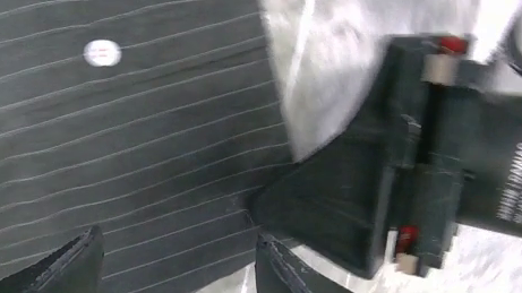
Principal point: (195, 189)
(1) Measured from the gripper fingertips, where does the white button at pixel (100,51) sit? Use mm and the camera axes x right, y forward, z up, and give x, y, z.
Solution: (-44, 81, 90)
